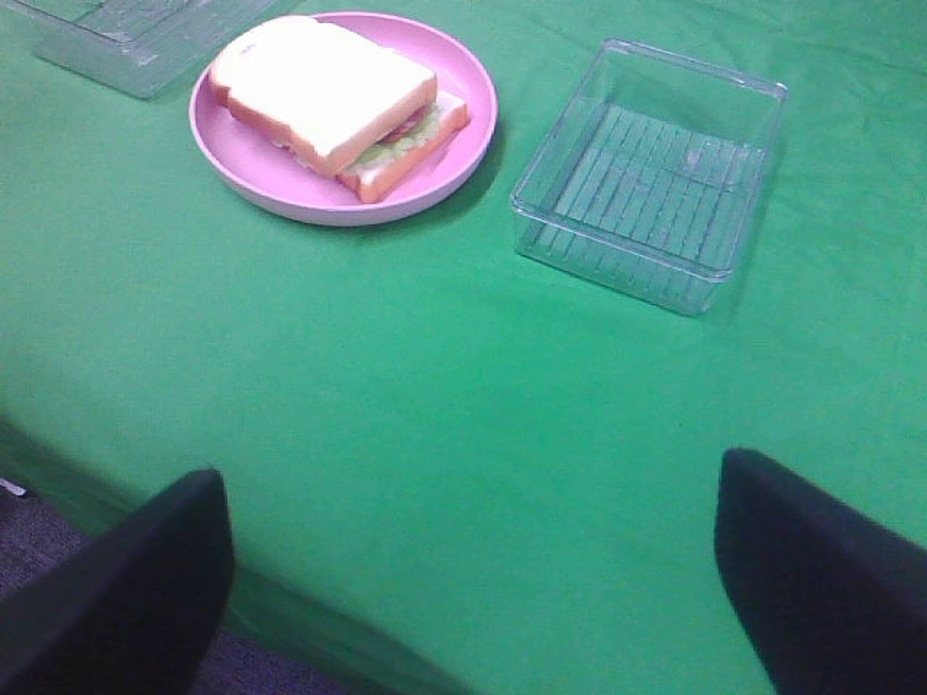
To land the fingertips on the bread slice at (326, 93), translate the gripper 8.3 cm left, 4.1 cm up and 41.3 cm forward.
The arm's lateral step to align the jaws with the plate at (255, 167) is 13.0 cm left.
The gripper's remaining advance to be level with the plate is 39.0 cm.
